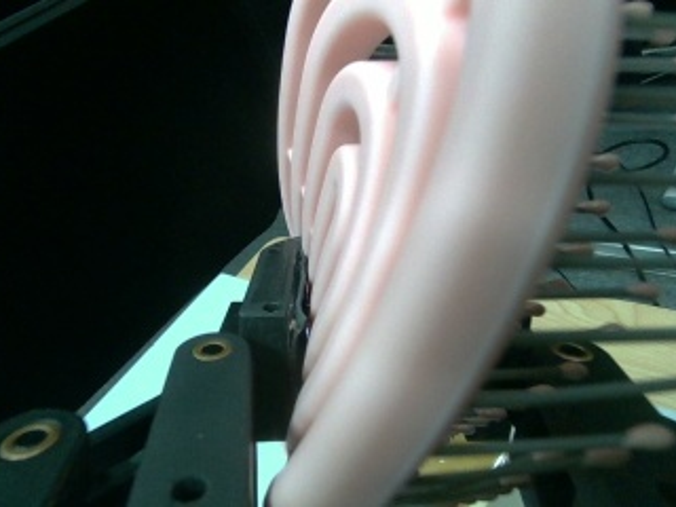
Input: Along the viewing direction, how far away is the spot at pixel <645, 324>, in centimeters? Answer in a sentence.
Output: The z-distance from the camera to the spot at pixel <645, 324> is 36 cm.
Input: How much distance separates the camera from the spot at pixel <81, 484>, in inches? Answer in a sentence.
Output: The camera is separated from the spot at pixel <81, 484> by 2 in.
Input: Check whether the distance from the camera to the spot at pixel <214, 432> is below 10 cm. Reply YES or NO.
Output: YES
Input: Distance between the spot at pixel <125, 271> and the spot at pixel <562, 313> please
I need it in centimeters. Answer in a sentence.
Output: The spot at pixel <125, 271> and the spot at pixel <562, 313> sit about 100 cm from each other.
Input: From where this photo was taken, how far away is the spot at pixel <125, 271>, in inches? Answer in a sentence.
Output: From the viewpoint of this photo, the spot at pixel <125, 271> is 43 in away.
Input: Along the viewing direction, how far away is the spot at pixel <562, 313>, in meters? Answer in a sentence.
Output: From the lens, the spot at pixel <562, 313> is about 0.39 m away.
